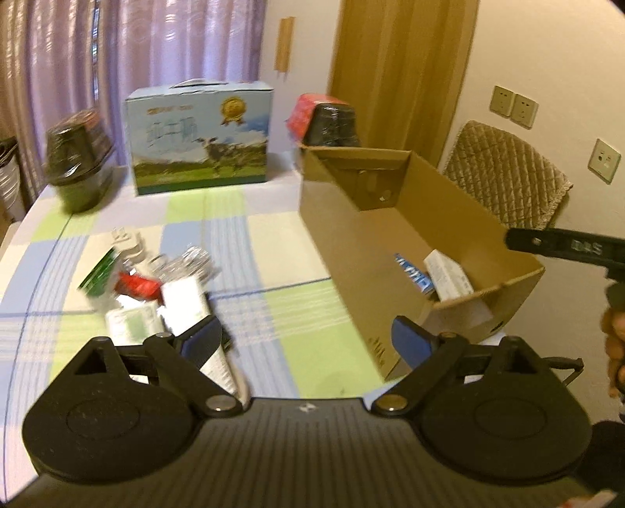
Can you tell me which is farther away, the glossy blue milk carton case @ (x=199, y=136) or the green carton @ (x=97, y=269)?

glossy blue milk carton case

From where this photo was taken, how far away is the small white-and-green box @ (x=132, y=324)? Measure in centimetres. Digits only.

23.7

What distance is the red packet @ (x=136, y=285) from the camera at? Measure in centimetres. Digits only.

29.3

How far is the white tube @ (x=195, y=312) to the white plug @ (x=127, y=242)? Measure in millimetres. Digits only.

195

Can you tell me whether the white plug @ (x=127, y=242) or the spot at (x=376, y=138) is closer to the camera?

white plug @ (x=127, y=242)

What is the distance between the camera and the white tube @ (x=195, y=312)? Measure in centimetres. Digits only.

26.7

